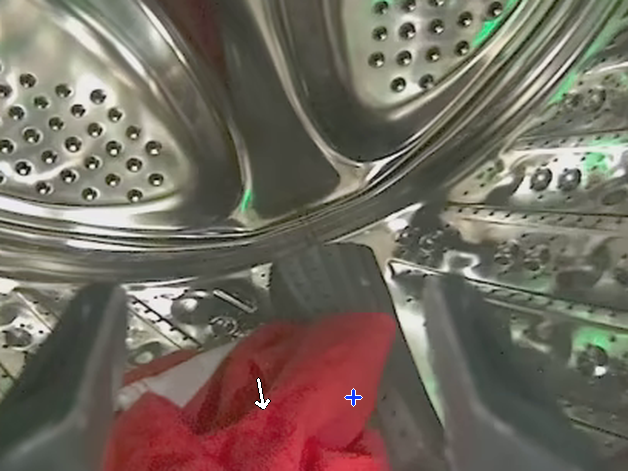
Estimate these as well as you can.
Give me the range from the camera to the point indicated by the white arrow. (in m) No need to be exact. 0.26
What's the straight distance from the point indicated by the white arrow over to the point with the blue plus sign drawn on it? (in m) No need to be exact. 0.03
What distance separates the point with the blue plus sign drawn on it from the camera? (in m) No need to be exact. 0.26
